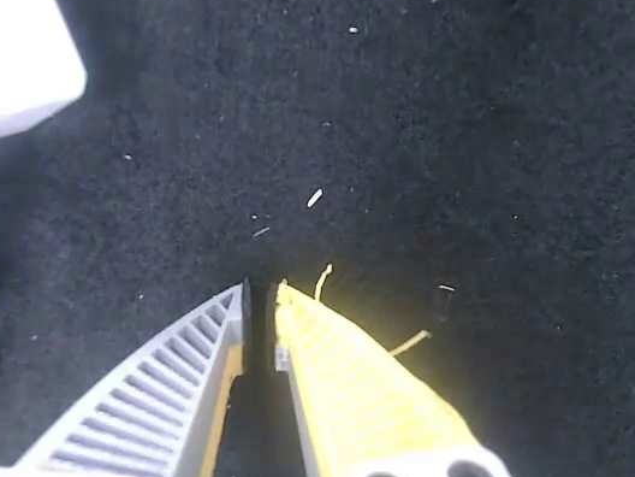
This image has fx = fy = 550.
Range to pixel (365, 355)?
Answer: 10.4 centimetres
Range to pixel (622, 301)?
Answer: 15.7 centimetres
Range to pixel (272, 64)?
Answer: 13.7 centimetres
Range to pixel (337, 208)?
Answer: 14.3 centimetres
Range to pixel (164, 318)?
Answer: 14.1 centimetres
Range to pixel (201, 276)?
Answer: 14.1 centimetres
